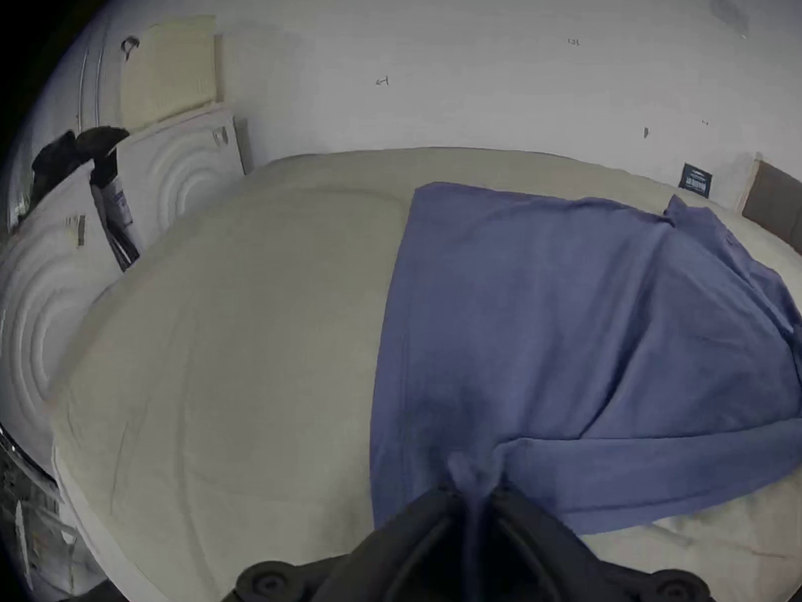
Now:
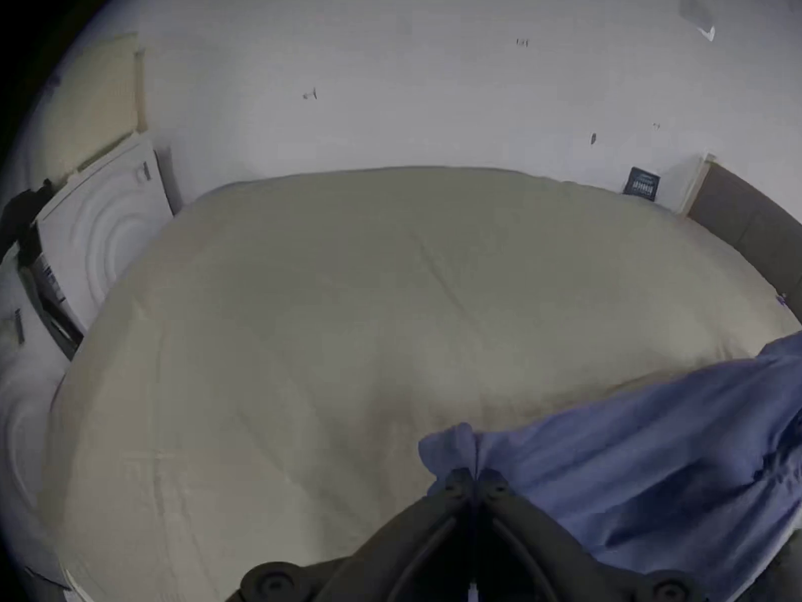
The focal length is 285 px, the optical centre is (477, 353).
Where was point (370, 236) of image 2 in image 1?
[434, 177]
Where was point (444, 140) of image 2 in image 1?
[504, 126]
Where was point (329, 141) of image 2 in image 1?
[397, 122]
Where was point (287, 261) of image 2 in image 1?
[355, 187]
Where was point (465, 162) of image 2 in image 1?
[524, 148]
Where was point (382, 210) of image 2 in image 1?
[446, 166]
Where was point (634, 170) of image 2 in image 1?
[686, 166]
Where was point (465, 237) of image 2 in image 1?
[522, 183]
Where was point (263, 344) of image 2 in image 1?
[323, 227]
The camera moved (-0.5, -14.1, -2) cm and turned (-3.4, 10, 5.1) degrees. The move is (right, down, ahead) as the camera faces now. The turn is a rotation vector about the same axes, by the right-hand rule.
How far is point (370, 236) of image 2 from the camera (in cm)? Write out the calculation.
Same point in image 1: (434, 177)
Lens distortion: too large to triangulate
Estimated depth ≈ 43.2 cm
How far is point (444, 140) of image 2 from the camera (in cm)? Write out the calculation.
Same point in image 1: (504, 126)
Lens distortion: too large to triangulate
Estimated depth ≈ 75.7 cm
